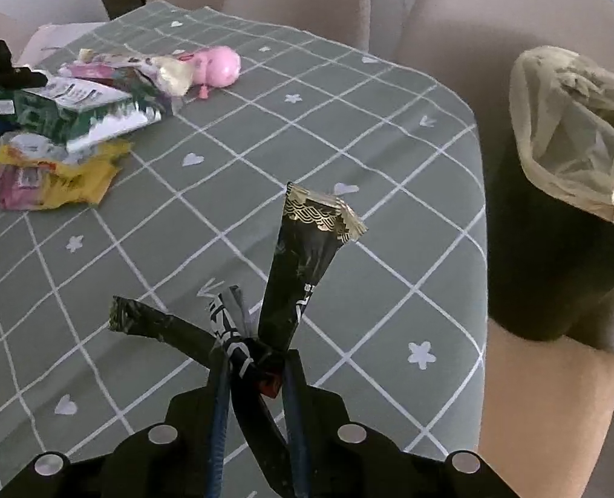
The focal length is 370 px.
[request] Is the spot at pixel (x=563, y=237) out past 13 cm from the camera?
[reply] Yes
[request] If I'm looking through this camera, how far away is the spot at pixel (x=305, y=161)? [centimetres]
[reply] Somewhere near 23.8 cm.
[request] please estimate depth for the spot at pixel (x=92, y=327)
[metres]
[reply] The spot at pixel (x=92, y=327) sits about 0.175 m away.
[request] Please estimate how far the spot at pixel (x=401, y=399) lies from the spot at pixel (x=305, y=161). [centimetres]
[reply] approx 15.5 cm
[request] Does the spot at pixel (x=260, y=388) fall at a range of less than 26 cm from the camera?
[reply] Yes
